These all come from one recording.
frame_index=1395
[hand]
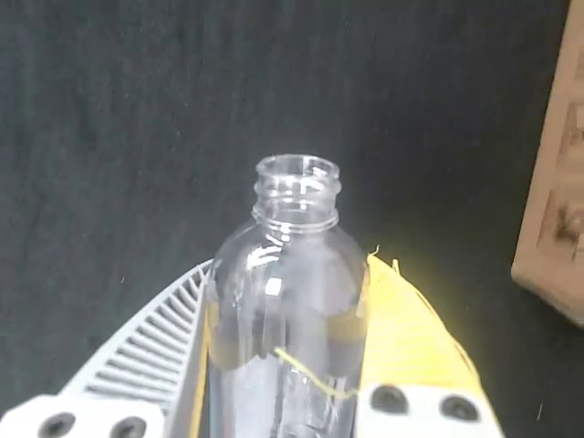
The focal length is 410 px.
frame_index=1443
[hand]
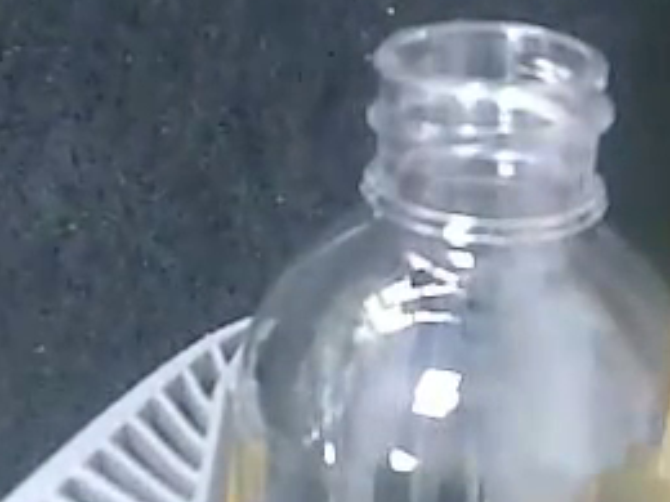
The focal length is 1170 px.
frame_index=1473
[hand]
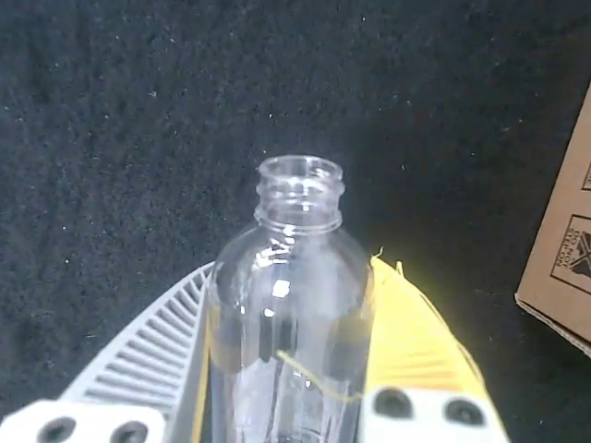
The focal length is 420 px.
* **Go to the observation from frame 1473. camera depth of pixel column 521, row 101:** 154 mm
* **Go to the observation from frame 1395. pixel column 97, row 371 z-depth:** 84 mm
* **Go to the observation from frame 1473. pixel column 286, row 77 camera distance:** 152 mm
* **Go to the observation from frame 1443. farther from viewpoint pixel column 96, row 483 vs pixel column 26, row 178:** pixel column 26, row 178
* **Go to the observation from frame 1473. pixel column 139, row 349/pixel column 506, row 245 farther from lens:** pixel column 506, row 245
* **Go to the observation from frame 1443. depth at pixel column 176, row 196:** 162 mm
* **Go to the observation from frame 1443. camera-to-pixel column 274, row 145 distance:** 159 mm
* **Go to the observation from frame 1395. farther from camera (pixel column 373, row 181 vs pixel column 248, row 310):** pixel column 373, row 181
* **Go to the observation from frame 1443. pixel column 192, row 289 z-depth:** 165 mm
